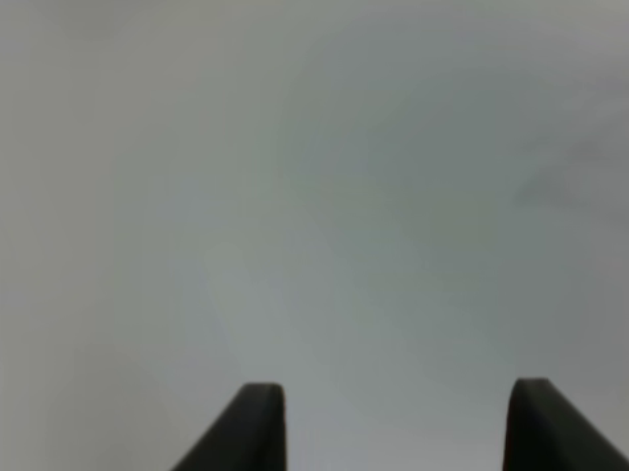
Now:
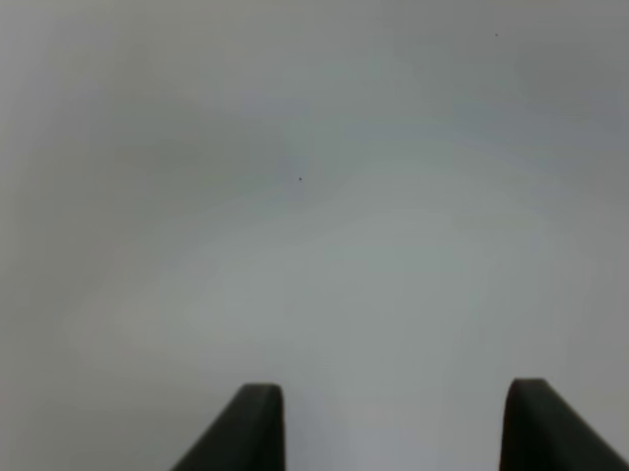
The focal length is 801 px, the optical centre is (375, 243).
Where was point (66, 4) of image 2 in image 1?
[160, 372]
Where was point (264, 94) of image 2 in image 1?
[344, 435]
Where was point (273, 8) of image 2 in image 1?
[335, 336]
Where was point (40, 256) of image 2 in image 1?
out of view
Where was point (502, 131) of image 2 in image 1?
hidden
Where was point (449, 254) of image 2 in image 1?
out of view
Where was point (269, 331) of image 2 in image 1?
out of view
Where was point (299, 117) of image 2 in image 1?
[378, 454]
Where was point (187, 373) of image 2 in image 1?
out of view
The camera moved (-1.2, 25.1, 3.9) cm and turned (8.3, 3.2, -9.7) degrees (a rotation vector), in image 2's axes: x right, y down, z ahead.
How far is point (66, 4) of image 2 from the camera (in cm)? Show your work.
In image 1: (160, 372)
Lens distortion: small
Without the rotation = (160, 372) rotated by (-8.3, -3.2, 9.7) degrees = (74, 453)
Disparity in y = 453 - 4 = 449 px
Pixels from centre = 453 - 243 = 210 px
Depth = (focal length * move down - pixels from centre * move ahead) / disparity = (801 * 25.1 - 210 * 3.9) / 449 = (20105.1 - 819) / 449 = 19286.1 / 449 = 43.0 cm
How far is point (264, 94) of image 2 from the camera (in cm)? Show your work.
In image 1: (344, 435)
Lens distortion: small
Without the rotation = (344, 435) rotated by (-8.3, -3.2, 9.7) degrees = (253, 551)
Disparity in y = 551 - 94 = 457 px
Pixels from centre = 551 - 243 = 308 px
Depth = (focal length * move down - pixels from centre * move ahead) / disparity = (801 * 25.1 - 308 * 3.9) / 457 = (20105.1 - 1201.2) / 457 = 18903.9 / 457 = 41.4 cm
